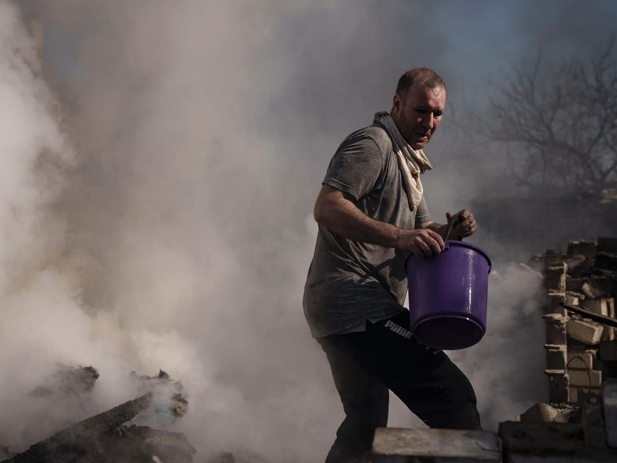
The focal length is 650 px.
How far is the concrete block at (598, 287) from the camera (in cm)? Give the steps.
Opposite edges: (580, 288), (612, 287)
Physical size ≈ 28.9 cm
Apparent size = √((612 - 580)² + (288 - 287)²) = 32 px
Distance = focal length · physical size / apparent size = 650 · 28.9 / 32 = 587.0 cm
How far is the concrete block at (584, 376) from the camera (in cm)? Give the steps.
Opposite edges: (568, 377), (601, 379)
Physical size ≈ 26.5 cm
Apparent size = √((601 - 568)² + (379 - 377)²) = 33 px
Distance = focal length · physical size / apparent size = 650 · 26.5 / 33 = 522.0 cm
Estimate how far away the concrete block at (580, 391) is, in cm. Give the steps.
Opposite edges: (568, 387), (599, 387)
Physical size ≈ 24.7 cm
Apparent size = 599 - 568 = 31 px
Distance = focal length · physical size / apparent size = 650 · 24.7 / 31 = 517.9 cm
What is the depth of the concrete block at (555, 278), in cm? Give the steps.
Opposite edges: (555, 262), (555, 291)
Physical size ≈ 25.1 cm
Apparent size = 291 - 262 = 29 px
Distance = focal length · physical size / apparent size = 650 · 25.1 / 29 = 562.6 cm
